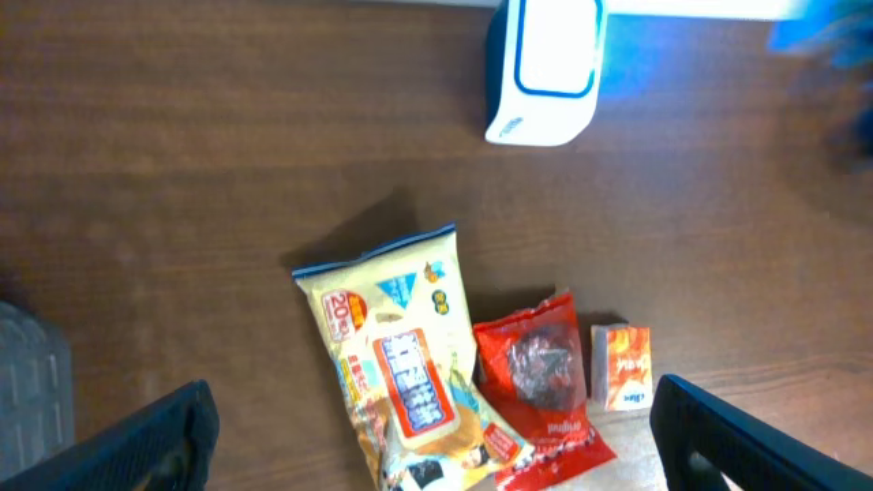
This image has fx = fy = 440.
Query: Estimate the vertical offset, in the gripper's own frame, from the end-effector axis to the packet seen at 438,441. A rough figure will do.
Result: down: 0.21 metres
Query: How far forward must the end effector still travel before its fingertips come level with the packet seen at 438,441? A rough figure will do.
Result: around 0.17 metres
